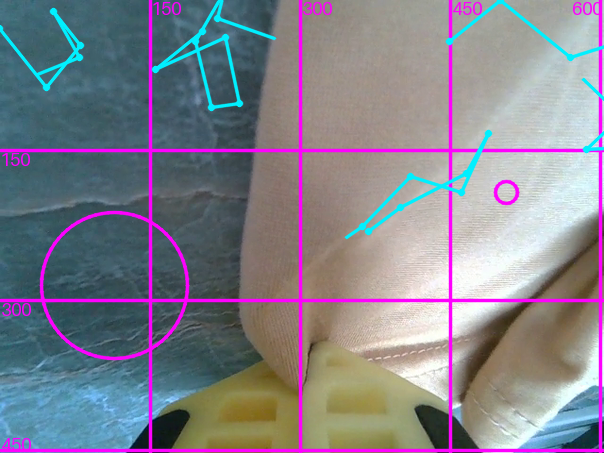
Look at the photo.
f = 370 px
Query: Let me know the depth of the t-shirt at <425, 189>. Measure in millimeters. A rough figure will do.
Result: 66 millimeters.
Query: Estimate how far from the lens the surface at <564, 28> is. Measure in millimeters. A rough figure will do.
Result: 55 millimeters.
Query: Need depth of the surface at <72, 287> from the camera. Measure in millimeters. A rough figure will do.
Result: 61 millimeters.
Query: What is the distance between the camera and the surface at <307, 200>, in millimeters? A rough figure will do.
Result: 60 millimeters.
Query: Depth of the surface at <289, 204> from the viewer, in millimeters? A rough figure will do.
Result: 60 millimeters.
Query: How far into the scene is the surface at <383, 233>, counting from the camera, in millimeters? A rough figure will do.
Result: 69 millimeters.
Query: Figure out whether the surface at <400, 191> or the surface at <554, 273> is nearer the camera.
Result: The surface at <400, 191>.
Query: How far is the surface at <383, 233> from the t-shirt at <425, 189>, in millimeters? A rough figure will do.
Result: 11 millimeters.
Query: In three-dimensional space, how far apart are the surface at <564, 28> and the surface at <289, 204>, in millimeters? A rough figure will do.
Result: 49 millimeters.
